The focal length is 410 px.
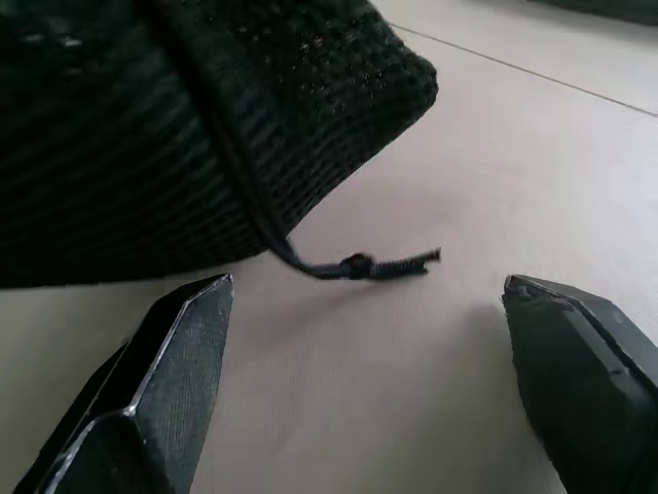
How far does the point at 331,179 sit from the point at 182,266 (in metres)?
0.040

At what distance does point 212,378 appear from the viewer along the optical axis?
0.282 ft

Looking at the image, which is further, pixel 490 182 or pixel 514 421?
pixel 490 182

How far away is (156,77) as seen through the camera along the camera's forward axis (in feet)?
0.200

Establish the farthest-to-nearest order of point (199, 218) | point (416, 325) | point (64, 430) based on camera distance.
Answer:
point (416, 325)
point (199, 218)
point (64, 430)

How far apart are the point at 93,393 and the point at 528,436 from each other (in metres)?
0.082

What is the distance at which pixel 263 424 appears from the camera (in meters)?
0.094

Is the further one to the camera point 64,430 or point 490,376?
point 490,376

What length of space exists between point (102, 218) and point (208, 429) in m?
0.047

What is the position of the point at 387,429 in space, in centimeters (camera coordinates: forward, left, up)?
(9.1, -1.4, -4.0)

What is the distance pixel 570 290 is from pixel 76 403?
0.089 metres

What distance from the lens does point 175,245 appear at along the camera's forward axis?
0.268 feet

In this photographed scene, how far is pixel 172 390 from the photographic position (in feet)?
0.217

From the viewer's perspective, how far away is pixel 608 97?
0.584 feet

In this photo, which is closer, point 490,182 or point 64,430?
point 64,430

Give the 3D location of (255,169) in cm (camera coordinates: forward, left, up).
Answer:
(7.8, 1.3, 1.5)

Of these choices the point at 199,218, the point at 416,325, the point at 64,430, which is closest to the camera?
the point at 64,430

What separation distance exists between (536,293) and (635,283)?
0.145 feet

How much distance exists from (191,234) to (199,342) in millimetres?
21

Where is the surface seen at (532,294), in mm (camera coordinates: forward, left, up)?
(90, -46, -10)

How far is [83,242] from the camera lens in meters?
0.074

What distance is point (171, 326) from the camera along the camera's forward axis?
0.231 feet

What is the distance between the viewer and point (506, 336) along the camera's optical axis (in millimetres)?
102
